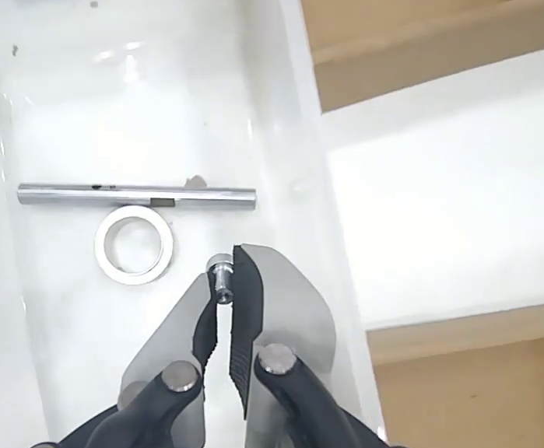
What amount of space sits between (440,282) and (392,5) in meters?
0.205

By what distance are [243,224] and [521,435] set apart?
232 mm

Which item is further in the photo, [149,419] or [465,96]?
[465,96]

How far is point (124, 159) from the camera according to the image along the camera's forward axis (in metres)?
0.250

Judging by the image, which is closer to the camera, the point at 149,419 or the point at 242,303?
the point at 149,419

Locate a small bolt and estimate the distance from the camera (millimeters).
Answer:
(219, 271), 123 millimeters

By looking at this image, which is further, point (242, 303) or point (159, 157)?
point (159, 157)

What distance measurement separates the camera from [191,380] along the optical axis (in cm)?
8.0

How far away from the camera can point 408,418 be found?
0.799ft

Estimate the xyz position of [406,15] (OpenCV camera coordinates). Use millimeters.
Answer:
(98, -151, 294)

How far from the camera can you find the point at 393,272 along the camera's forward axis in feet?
0.868

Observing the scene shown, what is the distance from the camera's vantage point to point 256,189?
25.0 cm

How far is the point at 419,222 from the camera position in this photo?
27.2cm

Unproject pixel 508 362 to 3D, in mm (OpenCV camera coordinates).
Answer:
(157, 94, 256)

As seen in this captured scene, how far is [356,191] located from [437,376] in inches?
5.25

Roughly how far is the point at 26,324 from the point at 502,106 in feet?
1.198

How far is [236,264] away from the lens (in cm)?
11.9

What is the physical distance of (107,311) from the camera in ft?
0.774
